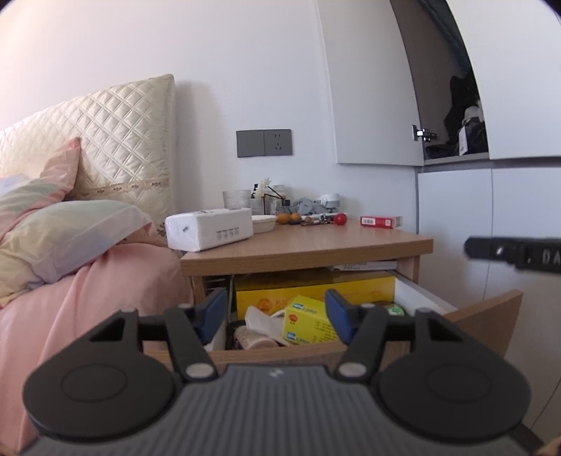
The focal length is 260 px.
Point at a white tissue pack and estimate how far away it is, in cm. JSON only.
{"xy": [201, 230], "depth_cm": 38.0}
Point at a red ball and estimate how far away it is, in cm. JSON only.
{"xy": [339, 219], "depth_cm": 60.2}
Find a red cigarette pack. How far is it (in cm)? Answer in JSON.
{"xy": [367, 220], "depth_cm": 55.6}
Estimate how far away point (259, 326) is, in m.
0.319
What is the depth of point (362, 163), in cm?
81.1
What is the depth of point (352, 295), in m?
0.404
